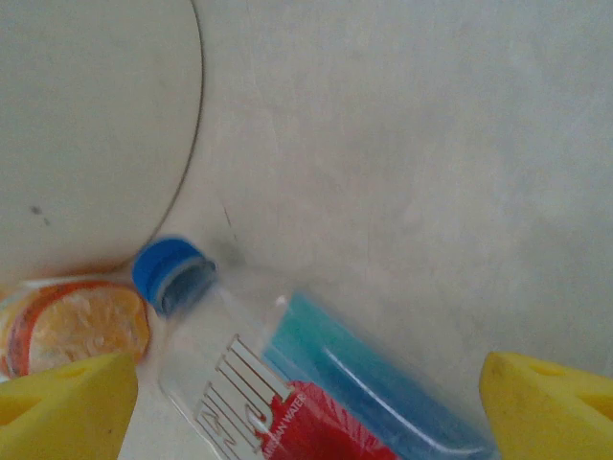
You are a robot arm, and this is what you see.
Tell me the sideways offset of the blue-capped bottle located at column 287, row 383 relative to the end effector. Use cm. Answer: 0.5 centimetres to the left
